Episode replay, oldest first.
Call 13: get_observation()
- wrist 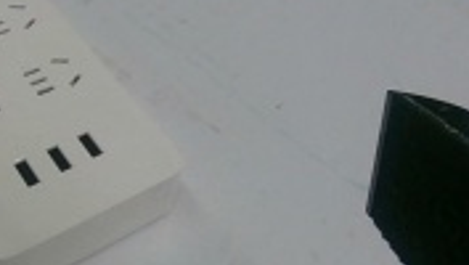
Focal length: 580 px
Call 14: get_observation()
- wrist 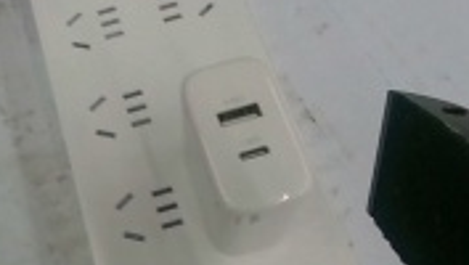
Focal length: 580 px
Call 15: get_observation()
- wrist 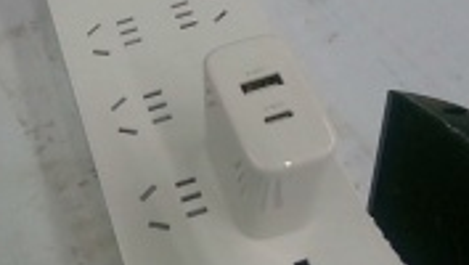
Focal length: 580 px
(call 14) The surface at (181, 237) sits 7.9 inches from the camera.
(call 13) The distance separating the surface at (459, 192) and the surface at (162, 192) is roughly 5.7 inches.
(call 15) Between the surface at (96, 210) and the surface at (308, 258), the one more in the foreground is the surface at (308, 258).
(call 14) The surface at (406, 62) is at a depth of 10.7 inches.
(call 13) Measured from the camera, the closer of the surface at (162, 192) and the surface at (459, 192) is the surface at (459, 192).
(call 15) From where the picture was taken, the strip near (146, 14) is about 10.0 inches away.
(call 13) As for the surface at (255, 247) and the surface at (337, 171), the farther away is the surface at (337, 171).
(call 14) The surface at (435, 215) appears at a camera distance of 4.0 inches.
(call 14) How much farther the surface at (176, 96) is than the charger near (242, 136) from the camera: 2.3 inches.
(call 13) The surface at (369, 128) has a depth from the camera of 12.2 inches.
